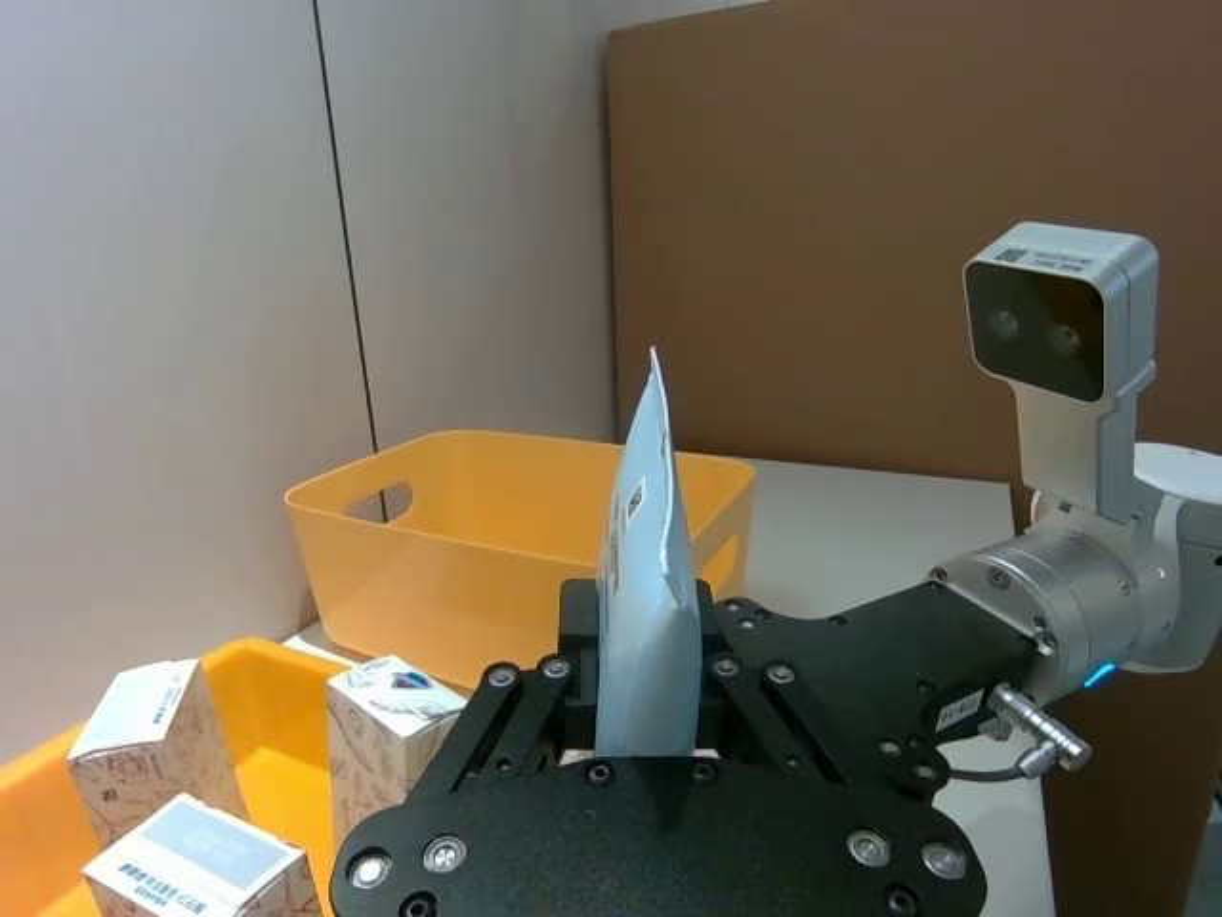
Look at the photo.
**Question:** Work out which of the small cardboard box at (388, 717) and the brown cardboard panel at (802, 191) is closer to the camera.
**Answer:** The small cardboard box.

